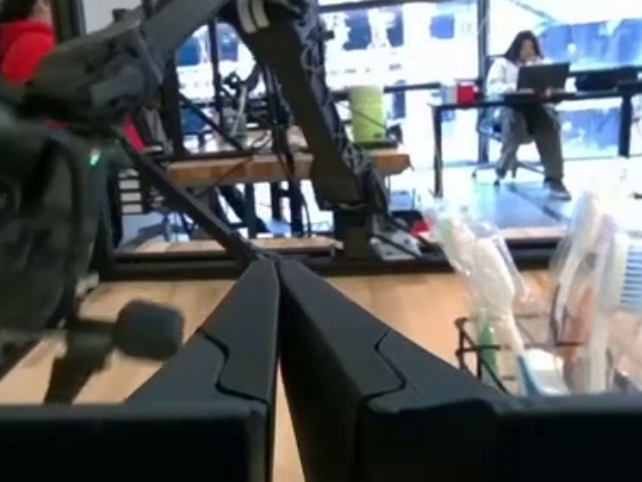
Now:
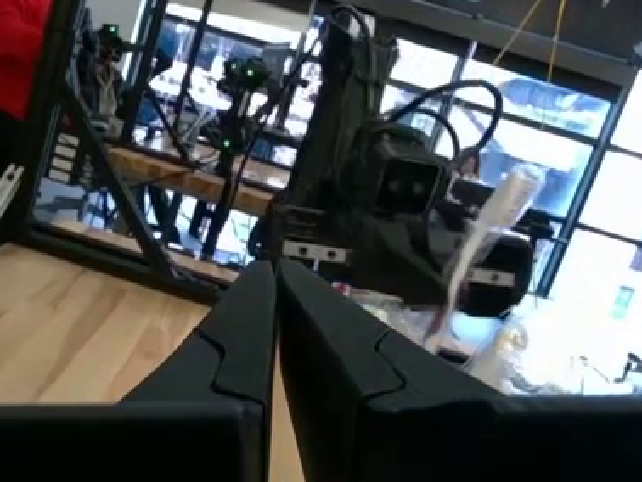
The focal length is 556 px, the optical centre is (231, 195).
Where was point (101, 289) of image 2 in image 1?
[196, 295]
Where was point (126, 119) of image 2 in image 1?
[173, 135]
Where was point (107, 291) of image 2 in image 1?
[202, 295]
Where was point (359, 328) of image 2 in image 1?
on the gripper
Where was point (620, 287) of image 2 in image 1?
out of view
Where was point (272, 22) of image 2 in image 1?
out of view
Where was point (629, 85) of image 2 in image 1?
out of view
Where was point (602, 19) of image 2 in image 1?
out of view
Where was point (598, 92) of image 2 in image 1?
out of view
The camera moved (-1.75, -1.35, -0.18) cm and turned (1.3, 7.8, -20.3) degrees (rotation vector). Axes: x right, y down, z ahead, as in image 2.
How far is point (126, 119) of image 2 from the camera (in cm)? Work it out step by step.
In image 1: (173, 135)
Lens distortion: small
Corrected for the turn = (173, 135) rotated by (-1.3, -7.8, 20.3) degrees = (120, 116)
Disparity in x = 120 − 126 = -6 px, too small to triangulate
Depth ≈ 205.6 cm
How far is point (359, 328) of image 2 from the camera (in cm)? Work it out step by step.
In image 1: it moves with the camera, so can't triangulate
Depth ≈ 7.6 cm
